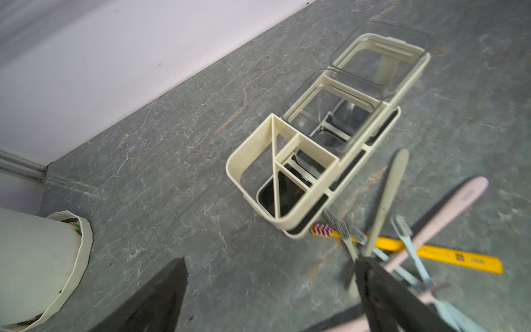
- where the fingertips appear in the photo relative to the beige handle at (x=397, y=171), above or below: below
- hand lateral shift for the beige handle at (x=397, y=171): 16.6 cm to the right
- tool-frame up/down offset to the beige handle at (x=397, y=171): 2.8 cm down
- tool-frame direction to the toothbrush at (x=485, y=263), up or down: down
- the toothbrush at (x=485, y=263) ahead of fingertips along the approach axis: 5.6 cm
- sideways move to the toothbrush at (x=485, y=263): 20.9 cm to the right
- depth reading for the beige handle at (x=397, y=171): 23.9 cm
